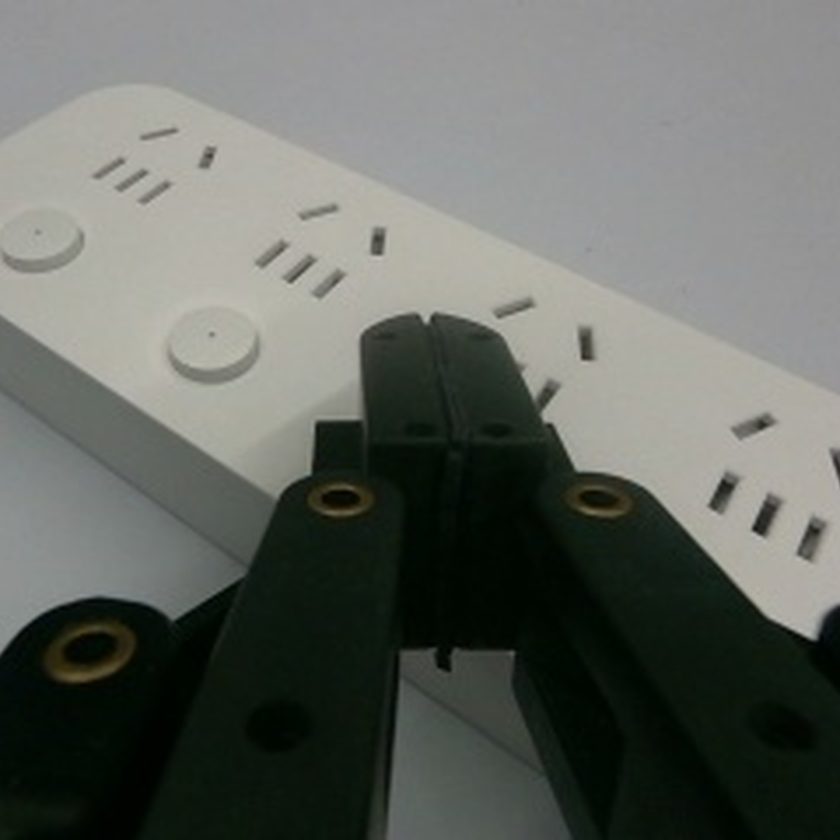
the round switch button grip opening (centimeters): 1.4
